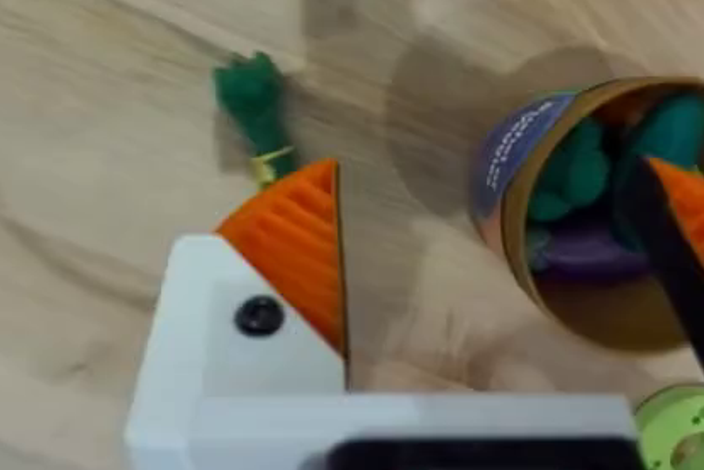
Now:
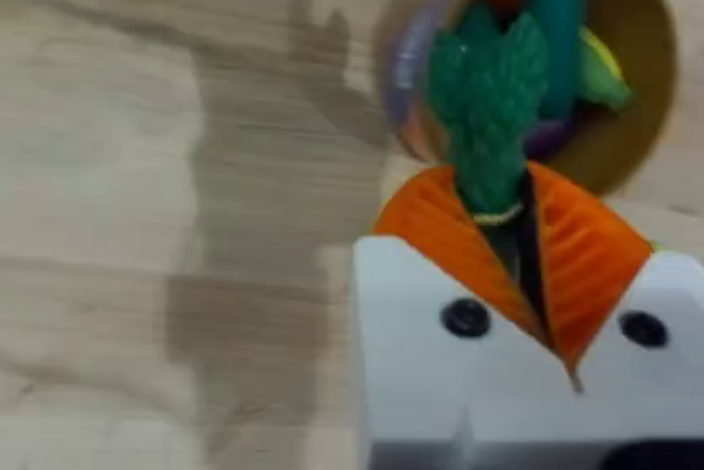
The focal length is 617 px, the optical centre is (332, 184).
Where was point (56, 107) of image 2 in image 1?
[149, 123]
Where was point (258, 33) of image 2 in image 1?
[357, 91]
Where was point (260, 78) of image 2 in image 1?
[347, 135]
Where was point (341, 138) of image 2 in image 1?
[414, 209]
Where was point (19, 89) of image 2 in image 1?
[119, 99]
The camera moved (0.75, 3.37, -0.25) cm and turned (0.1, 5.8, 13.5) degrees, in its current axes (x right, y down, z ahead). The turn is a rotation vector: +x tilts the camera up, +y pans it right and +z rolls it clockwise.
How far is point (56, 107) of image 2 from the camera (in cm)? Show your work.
Same point in image 1: (149, 123)
Lens distortion: small
Without the rotation = (149, 123) rotated by (-0.1, -5.8, -13.5) degrees = (70, 175)
Shift in y = 175 - 107 = 68 px
Pixels from centre = 175 - 184 = -9 px
Depth = (focal length * move down - pixels from centre * move ahead) / shift = (617 * 3.37 - (-9) * (-0.25)) / 68 = (2079.29 - 2.25) / 68 = 2077.04 / 68 = 30.5 cm
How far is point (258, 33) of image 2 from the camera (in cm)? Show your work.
Same point in image 1: (357, 91)
Lens distortion: small
Without the rotation = (357, 91) rotated by (-0.1, -5.8, -13.5) degrees = (273, 96)
Shift in y = 96 - 33 = 63 px
Pixels from centre = 96 - 184 = -88 px
Depth = (focal length * move down - pixels from centre * move ahead) / shift = (617 * 3.37 - (-88) * (-0.25)) / 63 = (2079.29 - 22) / 63 = 2057.29 / 63 = 32.7 cm
